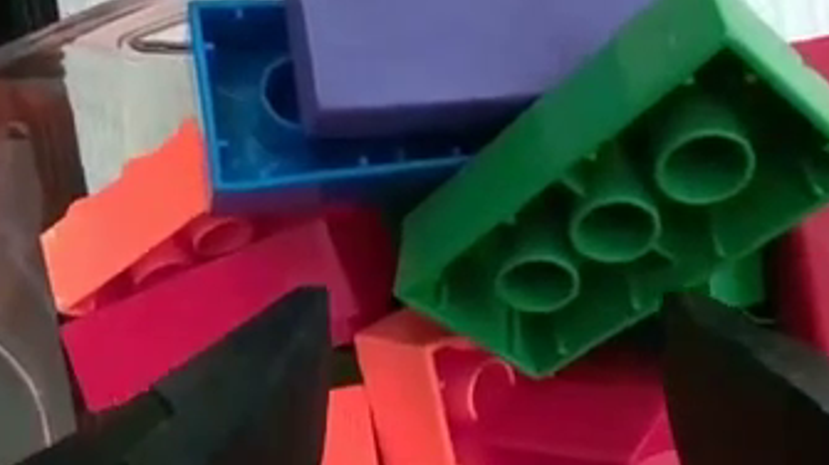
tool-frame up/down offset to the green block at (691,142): Up: 24 millimetres.
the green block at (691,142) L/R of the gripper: Right.
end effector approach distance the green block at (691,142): 6 millimetres.
